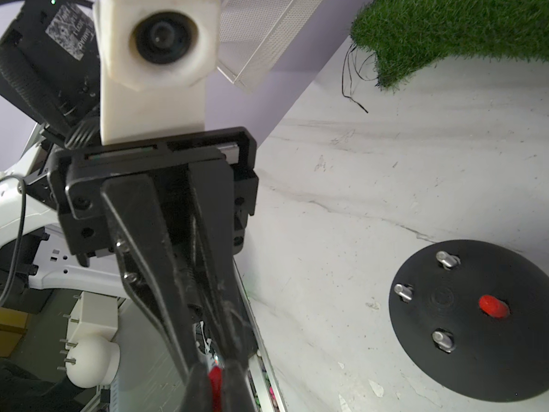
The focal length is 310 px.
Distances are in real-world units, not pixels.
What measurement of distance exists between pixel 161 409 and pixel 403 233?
0.547 metres

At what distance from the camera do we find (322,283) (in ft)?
1.569

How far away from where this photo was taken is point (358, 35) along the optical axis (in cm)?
54.0

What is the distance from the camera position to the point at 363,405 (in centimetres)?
38.6

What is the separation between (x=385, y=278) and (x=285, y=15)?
0.371 metres

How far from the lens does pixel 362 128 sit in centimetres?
53.8

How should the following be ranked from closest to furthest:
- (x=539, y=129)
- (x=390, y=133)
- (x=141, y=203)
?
1. (x=141, y=203)
2. (x=539, y=129)
3. (x=390, y=133)

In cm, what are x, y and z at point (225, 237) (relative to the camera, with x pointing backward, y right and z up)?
(-12.8, -2.1, -1.2)

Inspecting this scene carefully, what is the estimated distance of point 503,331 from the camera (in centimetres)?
25.0

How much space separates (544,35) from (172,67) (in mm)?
417

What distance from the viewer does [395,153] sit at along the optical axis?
0.484 metres

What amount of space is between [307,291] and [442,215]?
19.7 centimetres

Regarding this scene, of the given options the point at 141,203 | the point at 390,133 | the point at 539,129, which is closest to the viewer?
the point at 141,203

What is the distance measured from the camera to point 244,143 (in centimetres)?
16.9

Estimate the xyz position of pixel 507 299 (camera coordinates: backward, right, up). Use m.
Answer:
(-0.255, 0.157, -0.061)

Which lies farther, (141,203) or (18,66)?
(18,66)

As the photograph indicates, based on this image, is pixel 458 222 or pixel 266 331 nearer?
pixel 458 222

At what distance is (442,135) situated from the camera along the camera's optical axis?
0.449 m

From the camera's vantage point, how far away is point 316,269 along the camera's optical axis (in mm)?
494

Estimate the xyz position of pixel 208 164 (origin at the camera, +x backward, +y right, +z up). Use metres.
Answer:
(-0.142, -0.032, 0.018)

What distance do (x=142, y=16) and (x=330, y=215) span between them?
448 mm

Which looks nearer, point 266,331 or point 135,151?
point 135,151

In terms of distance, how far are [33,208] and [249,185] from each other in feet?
0.706
